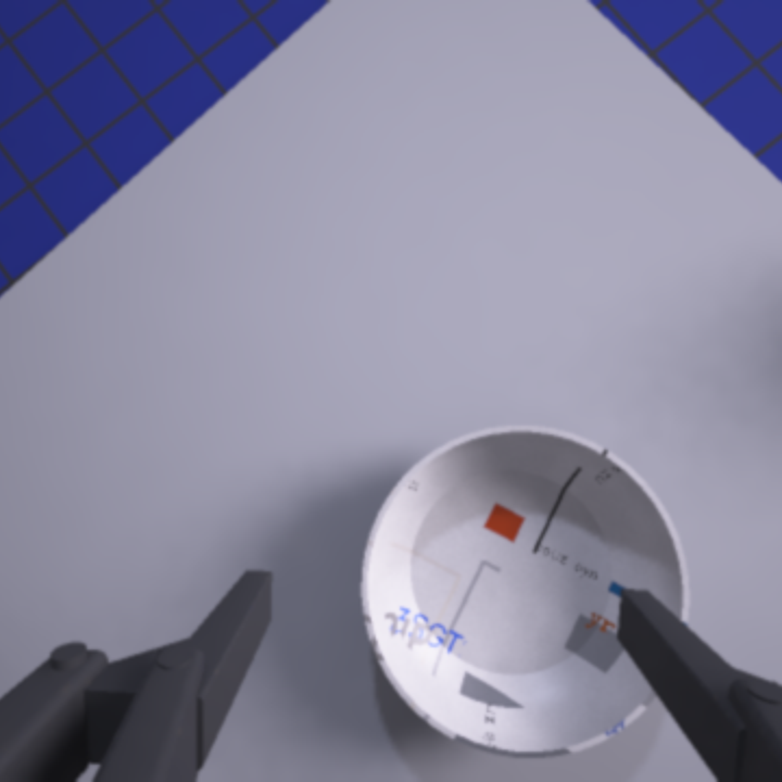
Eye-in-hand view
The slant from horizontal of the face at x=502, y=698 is 41°.
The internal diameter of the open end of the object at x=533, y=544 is 8.8 cm.
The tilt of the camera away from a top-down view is 5°.
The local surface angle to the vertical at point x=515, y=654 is 90°.
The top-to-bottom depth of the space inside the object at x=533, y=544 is 2.0 cm.
